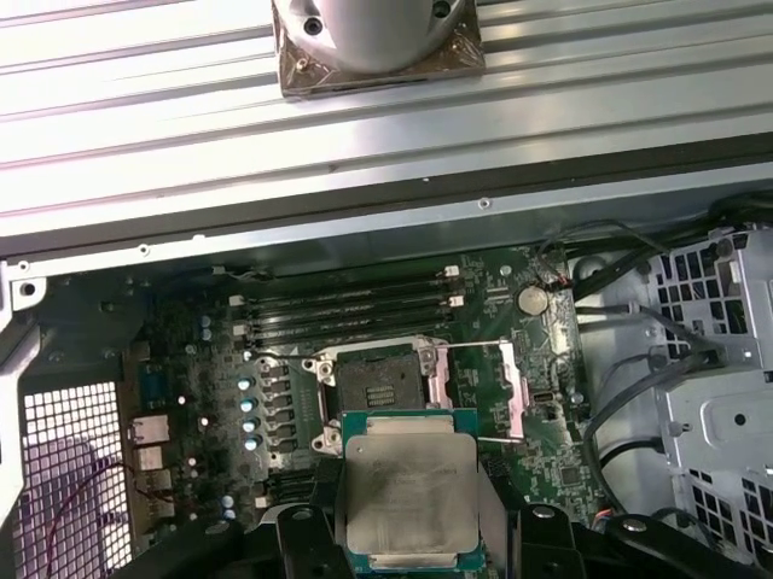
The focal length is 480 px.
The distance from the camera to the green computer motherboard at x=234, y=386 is 33 cm.
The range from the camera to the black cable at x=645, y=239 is 32 cm.
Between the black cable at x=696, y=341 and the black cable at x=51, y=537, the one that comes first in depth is the black cable at x=51, y=537.
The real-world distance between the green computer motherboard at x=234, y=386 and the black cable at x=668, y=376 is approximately 27 cm.
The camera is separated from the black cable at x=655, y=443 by 33 cm.
